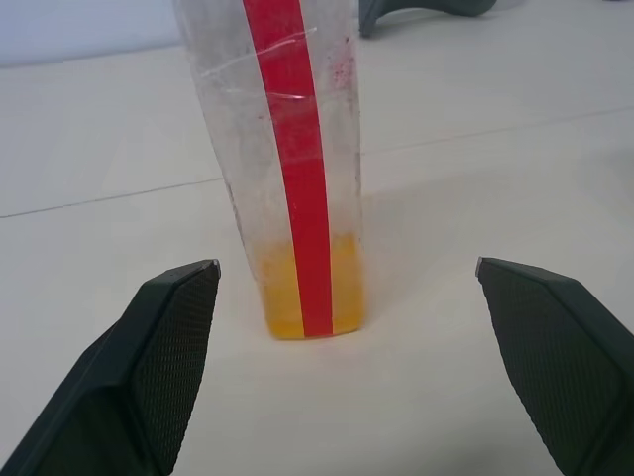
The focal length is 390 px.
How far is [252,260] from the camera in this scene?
144 millimetres

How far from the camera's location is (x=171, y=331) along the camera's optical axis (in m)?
0.071

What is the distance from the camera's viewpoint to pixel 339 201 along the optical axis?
127 mm

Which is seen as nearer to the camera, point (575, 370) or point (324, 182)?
point (575, 370)

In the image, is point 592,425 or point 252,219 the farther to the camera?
point 252,219

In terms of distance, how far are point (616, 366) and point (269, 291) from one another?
0.111 meters

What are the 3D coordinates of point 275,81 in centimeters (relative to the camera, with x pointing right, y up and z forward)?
(-1.1, 4.1, 10.2)

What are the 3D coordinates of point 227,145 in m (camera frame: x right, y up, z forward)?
(-0.027, 0.028, 0.115)

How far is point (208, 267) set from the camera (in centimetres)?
9.6

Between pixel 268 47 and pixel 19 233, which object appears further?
pixel 19 233

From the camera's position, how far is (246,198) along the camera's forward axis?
0.126m

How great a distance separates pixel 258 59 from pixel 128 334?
2.84 inches

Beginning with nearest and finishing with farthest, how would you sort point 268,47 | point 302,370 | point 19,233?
1. point 268,47
2. point 302,370
3. point 19,233

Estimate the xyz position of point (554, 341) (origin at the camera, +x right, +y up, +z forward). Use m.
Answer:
(0.044, -0.019, 0.073)

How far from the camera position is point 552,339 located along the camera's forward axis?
2.87 inches

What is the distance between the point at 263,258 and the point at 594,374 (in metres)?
0.102

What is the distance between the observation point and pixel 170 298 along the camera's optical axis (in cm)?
7.3

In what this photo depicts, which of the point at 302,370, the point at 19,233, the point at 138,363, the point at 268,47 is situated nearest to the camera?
the point at 138,363

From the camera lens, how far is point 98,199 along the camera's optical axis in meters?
0.263

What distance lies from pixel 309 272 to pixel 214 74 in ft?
0.237

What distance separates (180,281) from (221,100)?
54 mm

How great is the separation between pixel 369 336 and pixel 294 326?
3.1 cm

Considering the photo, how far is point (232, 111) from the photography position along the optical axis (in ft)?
0.354
